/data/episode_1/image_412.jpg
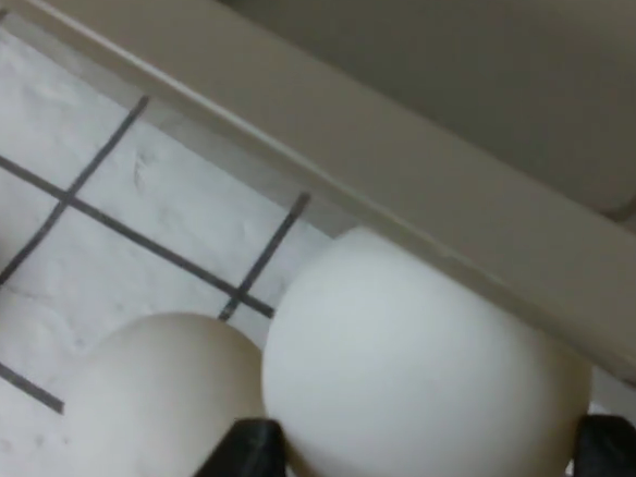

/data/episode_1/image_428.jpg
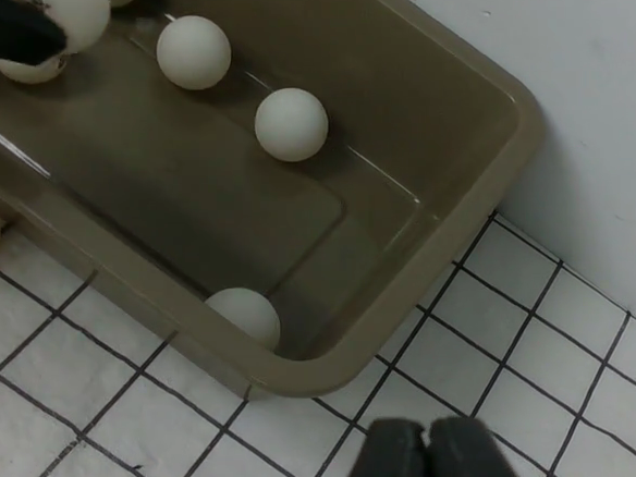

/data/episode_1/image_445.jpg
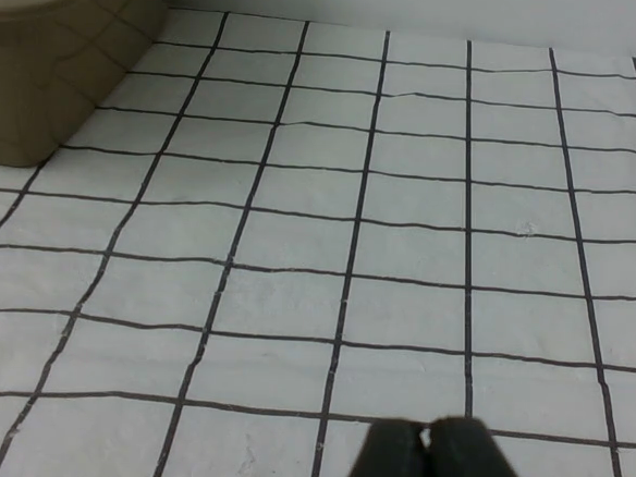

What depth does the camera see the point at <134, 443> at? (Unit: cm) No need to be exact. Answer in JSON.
{"estimate_cm": 32}
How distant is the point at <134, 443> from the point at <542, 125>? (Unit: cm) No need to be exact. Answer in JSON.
{"estimate_cm": 28}
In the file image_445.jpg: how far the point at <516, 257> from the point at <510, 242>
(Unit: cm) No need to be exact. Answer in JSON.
{"estimate_cm": 1}
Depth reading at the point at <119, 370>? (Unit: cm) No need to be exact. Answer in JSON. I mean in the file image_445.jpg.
{"estimate_cm": 35}
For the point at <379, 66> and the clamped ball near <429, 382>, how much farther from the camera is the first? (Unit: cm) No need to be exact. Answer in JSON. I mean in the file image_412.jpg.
{"estimate_cm": 13}
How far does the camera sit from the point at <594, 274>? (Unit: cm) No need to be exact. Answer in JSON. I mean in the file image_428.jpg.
{"estimate_cm": 56}
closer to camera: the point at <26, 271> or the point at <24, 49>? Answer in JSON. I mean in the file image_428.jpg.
{"estimate": "point at <24, 49>"}
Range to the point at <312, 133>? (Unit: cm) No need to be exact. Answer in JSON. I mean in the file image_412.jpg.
{"estimate_cm": 13}
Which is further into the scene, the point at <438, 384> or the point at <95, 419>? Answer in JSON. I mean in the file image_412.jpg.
{"estimate": "point at <95, 419>"}
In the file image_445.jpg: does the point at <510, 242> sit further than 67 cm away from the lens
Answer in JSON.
{"estimate": false}
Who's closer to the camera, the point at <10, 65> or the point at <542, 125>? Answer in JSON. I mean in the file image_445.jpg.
{"estimate": "point at <10, 65>"}
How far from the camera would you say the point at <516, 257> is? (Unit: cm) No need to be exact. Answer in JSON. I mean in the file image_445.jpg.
{"estimate_cm": 40}
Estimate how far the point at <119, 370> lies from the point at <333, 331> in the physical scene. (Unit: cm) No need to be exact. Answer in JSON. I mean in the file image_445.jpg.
{"estimate_cm": 8}
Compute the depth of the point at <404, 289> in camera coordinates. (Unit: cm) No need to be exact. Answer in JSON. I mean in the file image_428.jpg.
{"estimate_cm": 42}
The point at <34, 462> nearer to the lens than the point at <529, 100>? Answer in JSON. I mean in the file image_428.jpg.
{"estimate": true}
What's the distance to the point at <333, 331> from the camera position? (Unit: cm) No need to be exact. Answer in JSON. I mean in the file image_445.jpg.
{"estimate_cm": 36}
